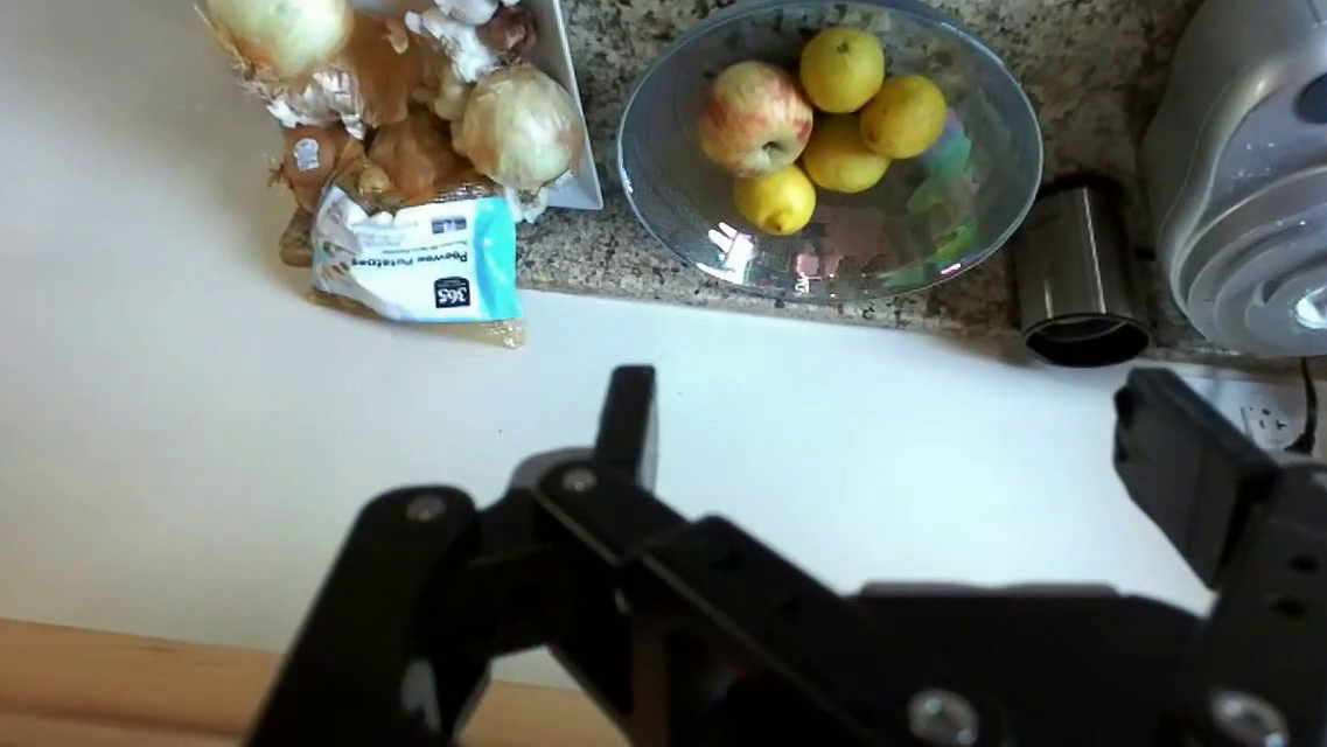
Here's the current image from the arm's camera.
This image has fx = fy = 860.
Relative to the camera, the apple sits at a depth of 60.8 cm.
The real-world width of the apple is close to 8.2 cm.
